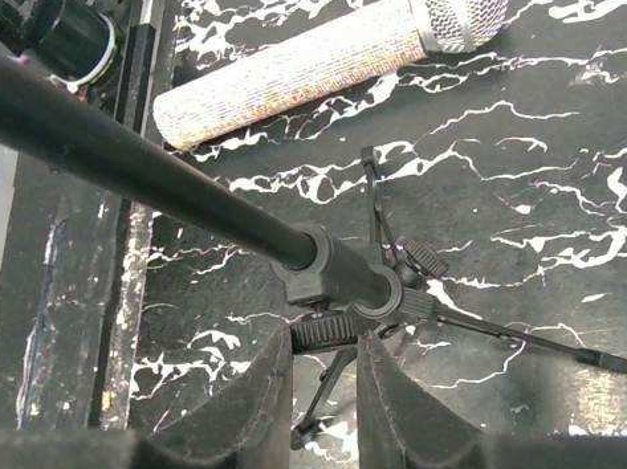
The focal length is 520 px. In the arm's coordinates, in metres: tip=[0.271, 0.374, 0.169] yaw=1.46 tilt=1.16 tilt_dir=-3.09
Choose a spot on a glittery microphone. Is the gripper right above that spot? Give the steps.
Glittery microphone: pixel (454, 12)
Spot straight below the gripper: (326, 345)
Offset right in the image: about 0.033 m
Offset up in the image: about 0.192 m
Image right, in the arm's axes = (cos(yaw), sin(yaw)) = (cos(1.46), sin(1.46)) = (0.111, 0.994)
Image up, in the arm's axes = (-sin(yaw), cos(yaw)) = (-0.994, 0.111)
Move = offset right * image right + offset up * image up = 0.033 * (0.111, 0.994) + 0.192 * (-0.994, 0.111) = (-0.187, 0.054) m
Target = tip + move = (0.271, 0.374) + (-0.187, 0.054) = (0.084, 0.428) m
Distance to move = sqrt((-0.187)^2 + 0.054^2) = 0.195 m
Lined up (within 0.02 m)? 0.195 >= 0.02, so no
